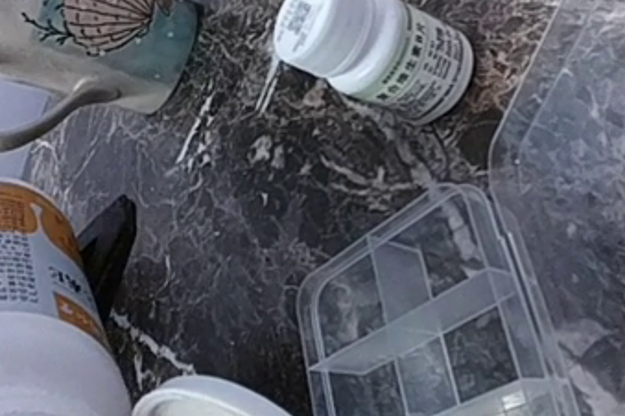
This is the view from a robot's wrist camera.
Could you tell me the width of the small white-capped bottle?
2.7 cm

Can you tell me whether the shell-patterned mug at [37, 8] or the small white-capped bottle is closer to the camera?
the small white-capped bottle

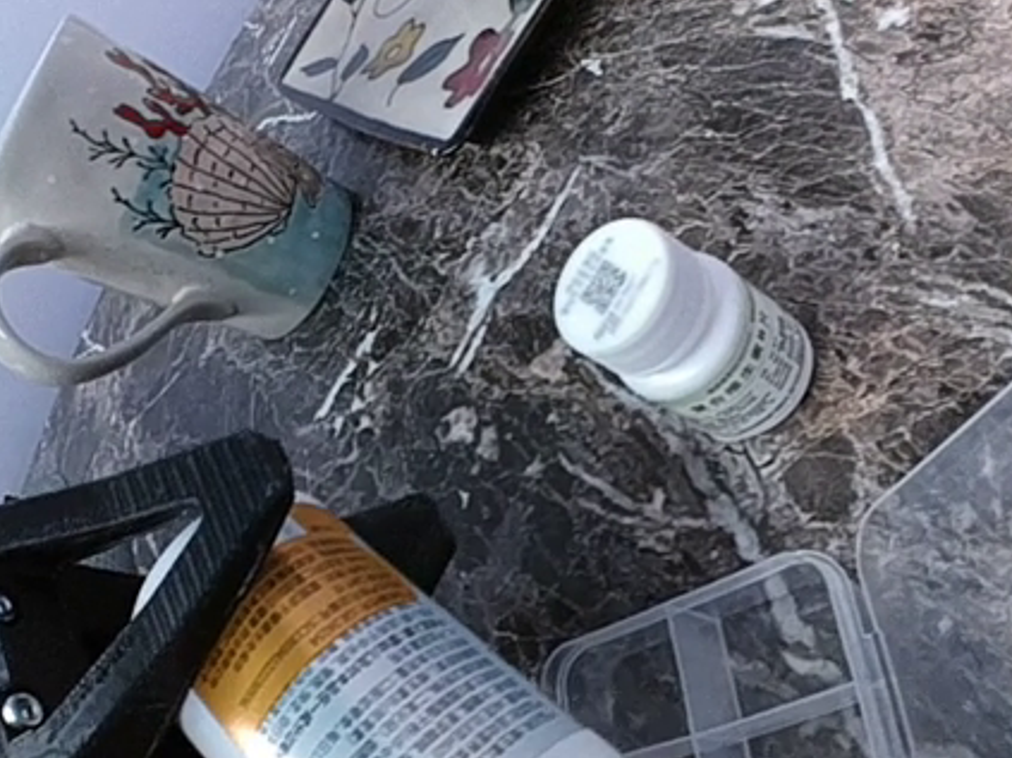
Can you tell me whether the square floral plate or the shell-patterned mug at [123, 182] is closer to the camera?
the shell-patterned mug

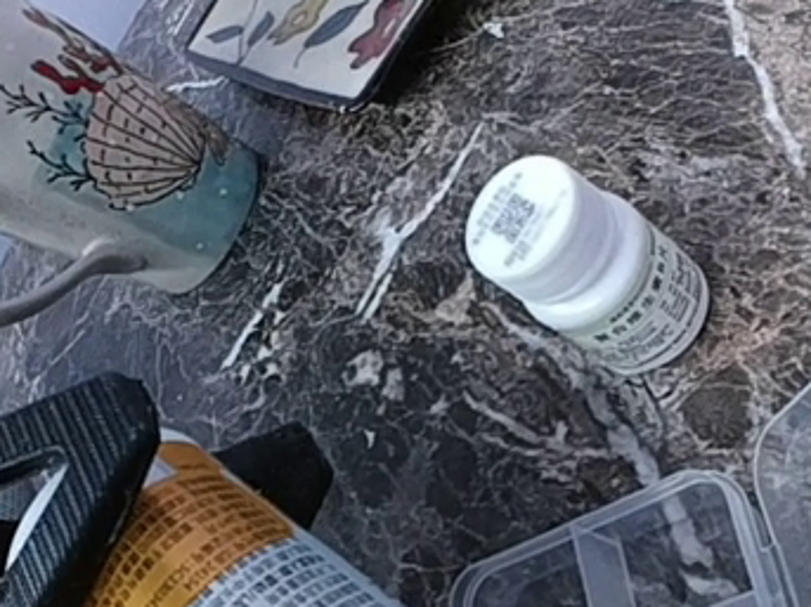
Can you tell me whether the small white-capped bottle at [559, 242] or the shell-patterned mug is closer to the camera?
the small white-capped bottle

